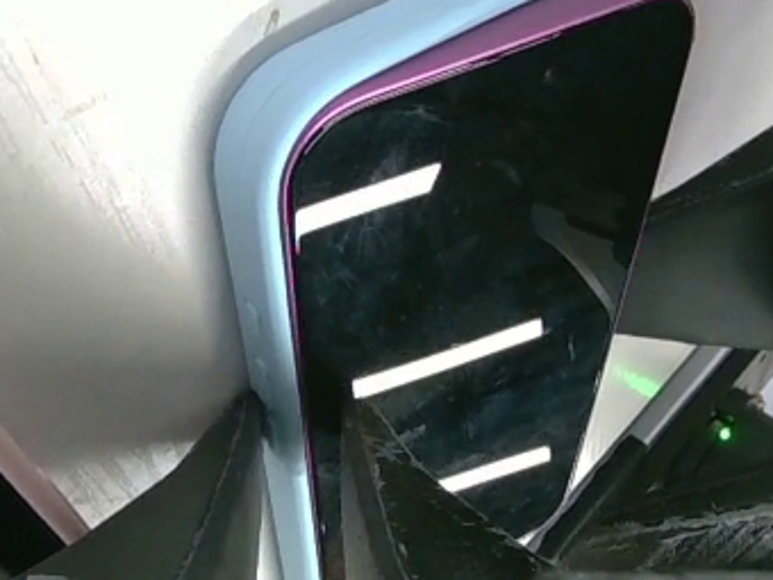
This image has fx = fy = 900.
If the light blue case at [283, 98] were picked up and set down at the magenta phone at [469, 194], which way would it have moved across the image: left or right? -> right
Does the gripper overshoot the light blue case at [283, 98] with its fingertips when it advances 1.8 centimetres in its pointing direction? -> yes
